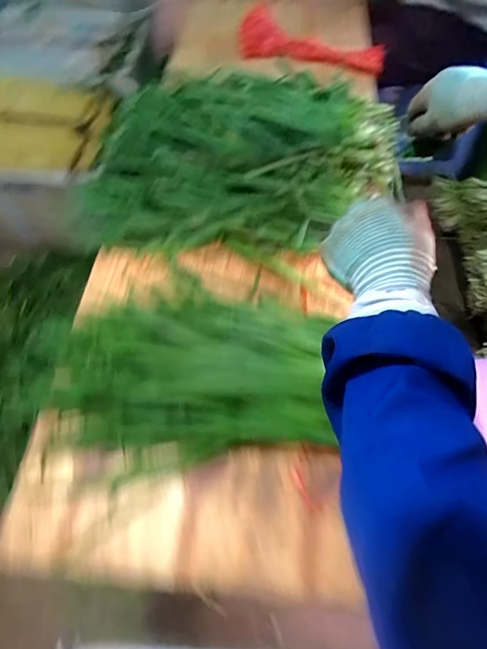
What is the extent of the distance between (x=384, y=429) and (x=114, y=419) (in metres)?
0.33

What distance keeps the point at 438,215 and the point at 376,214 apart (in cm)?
134.2

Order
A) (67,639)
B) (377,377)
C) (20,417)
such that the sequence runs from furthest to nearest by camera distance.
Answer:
(20,417) → (67,639) → (377,377)

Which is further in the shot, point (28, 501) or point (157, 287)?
point (157, 287)

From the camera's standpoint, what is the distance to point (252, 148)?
25.20 inches

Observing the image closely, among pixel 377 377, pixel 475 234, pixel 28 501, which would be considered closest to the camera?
pixel 377 377

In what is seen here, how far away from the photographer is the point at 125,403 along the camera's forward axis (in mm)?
476

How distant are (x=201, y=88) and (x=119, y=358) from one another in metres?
0.54

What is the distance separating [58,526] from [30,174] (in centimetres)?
97.5

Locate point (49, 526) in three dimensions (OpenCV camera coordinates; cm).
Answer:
(-20.9, 21.9, 45.4)

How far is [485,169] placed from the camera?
4.902ft

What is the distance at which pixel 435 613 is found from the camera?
16.7cm

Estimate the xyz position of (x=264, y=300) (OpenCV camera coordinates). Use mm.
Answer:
(30, -34, 593)

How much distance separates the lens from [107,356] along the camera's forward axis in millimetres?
517

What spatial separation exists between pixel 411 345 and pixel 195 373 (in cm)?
27.3

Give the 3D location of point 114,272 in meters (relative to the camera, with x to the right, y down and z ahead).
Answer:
(-0.188, -0.076, 0.614)

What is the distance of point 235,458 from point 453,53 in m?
1.34

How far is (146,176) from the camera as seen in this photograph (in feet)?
2.20

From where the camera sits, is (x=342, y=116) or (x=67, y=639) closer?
(x=342, y=116)

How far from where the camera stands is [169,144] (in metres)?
0.66

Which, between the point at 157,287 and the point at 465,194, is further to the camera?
the point at 465,194

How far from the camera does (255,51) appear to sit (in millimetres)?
960

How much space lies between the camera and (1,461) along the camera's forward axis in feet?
3.34
